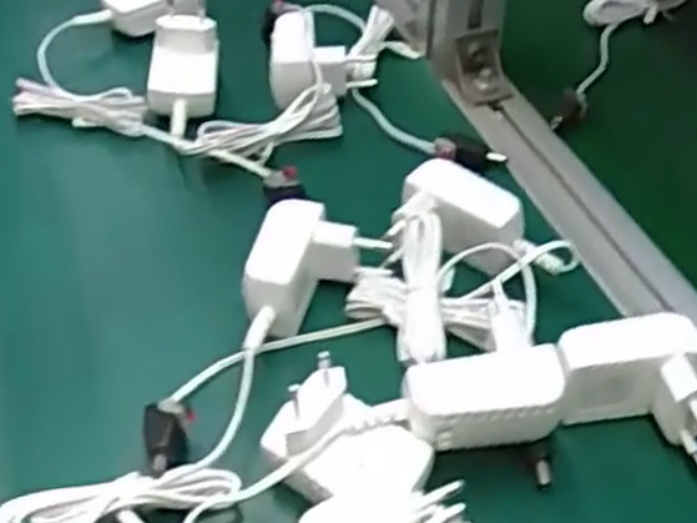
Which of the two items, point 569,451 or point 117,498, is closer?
point 117,498

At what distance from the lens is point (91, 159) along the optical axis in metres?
0.562

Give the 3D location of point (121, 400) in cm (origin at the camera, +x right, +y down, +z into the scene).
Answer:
(-15.4, 9.4, 63.4)

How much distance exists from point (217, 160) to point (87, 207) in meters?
0.108

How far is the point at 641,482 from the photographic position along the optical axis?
0.387 meters

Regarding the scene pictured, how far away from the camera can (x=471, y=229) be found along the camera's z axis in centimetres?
45.5

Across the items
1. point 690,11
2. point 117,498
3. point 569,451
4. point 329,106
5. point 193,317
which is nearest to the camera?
point 117,498

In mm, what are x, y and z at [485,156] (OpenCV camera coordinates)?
(76, -58, 528)

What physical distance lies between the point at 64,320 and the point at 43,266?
40 millimetres

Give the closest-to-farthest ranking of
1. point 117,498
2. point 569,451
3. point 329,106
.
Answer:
point 117,498 < point 569,451 < point 329,106

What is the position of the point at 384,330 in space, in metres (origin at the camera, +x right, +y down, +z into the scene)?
(0.017, 0.032, 0.439)

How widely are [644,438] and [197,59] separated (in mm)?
352

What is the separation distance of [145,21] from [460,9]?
202 mm

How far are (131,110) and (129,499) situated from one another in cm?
26.5

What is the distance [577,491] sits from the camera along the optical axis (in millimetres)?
383

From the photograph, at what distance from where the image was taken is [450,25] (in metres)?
0.579

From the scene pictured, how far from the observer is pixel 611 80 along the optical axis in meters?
0.674

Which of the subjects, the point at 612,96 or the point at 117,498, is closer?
the point at 117,498

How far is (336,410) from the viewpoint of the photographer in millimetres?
364

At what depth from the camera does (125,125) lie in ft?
1.807

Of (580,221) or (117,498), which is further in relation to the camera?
(580,221)

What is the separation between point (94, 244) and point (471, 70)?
0.259 meters

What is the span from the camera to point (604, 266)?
0.624m
